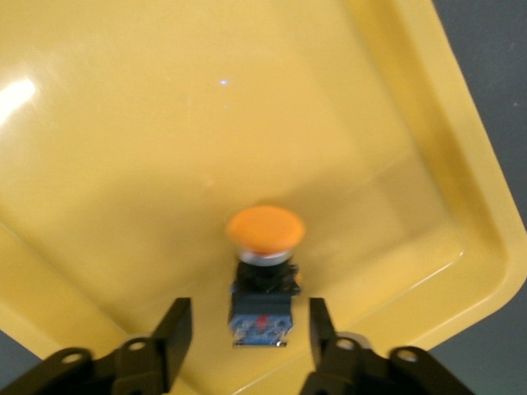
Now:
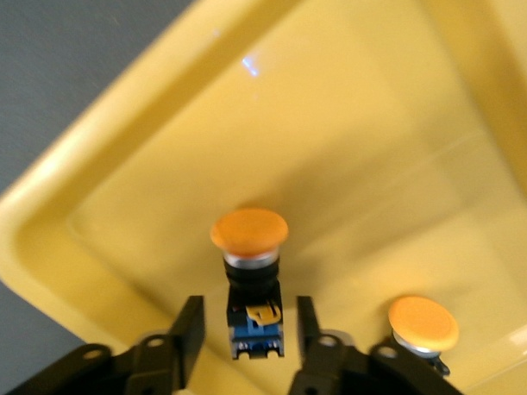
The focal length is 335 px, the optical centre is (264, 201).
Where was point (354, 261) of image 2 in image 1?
[203, 150]
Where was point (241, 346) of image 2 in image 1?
moved
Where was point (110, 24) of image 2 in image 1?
out of view
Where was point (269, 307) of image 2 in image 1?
moved
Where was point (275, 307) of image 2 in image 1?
moved
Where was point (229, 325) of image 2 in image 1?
moved
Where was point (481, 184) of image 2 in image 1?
[339, 66]
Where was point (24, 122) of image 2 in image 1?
out of view
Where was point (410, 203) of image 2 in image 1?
[262, 81]
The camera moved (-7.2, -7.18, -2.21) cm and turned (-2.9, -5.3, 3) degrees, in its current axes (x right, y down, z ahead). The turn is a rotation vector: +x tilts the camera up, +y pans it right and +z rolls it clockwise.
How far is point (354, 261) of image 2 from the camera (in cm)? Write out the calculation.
In image 1: (203, 150)
Lens distortion: small
Without the rotation = (203, 150) rotated by (2.9, 5.3, -3) degrees = (231, 136)
Parallax in y = 136 − 261 = -125 px
Pixels from centre = 136 − 201 = -65 px
Depth = (focal length × move down − pixels from centre × move ahead) ÷ parallax = (335 × (-7.18) − (-65) × (-2.21)) ÷ (-125) = (-2405.3 − 143.65) ÷ (-125) = -2548.95 ÷ (-125) = 20.4 cm
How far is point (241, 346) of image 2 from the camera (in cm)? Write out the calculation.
In image 1: it moved, so can't triangulate
Depth ≈ 17.1 cm
